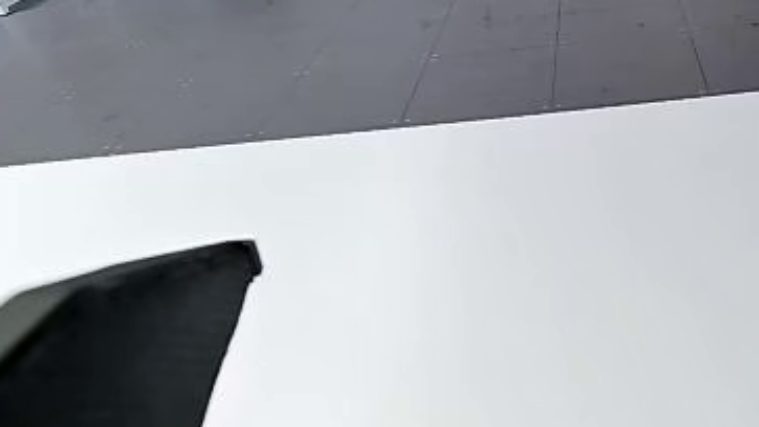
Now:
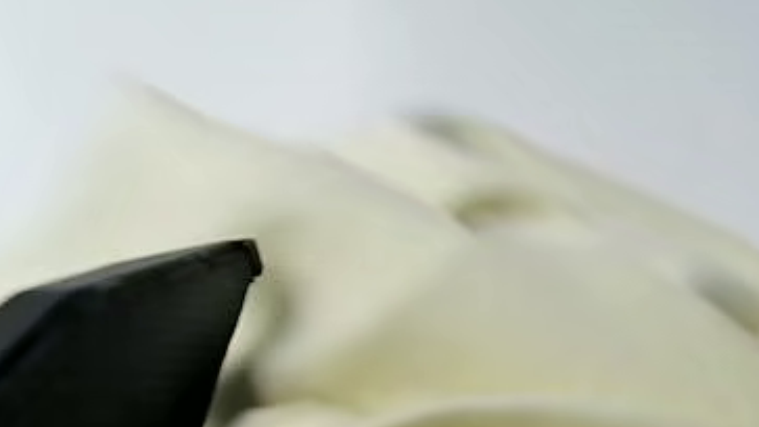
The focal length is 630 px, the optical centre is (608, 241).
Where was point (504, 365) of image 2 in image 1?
out of view
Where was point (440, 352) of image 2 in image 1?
out of view
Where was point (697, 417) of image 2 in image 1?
out of view
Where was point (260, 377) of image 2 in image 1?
out of view
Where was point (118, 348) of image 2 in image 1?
on the gripper
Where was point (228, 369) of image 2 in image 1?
out of view
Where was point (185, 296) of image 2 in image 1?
on the gripper
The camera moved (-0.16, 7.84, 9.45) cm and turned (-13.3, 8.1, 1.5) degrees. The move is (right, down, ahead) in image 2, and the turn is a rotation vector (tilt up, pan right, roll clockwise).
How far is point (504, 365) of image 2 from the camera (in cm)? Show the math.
Match in image 1: out of view, so can't triangulate
Estimated depth ≈ 8.7 cm
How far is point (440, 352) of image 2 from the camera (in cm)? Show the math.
Match in image 1: out of view, so can't triangulate
Estimated depth ≈ 8.9 cm
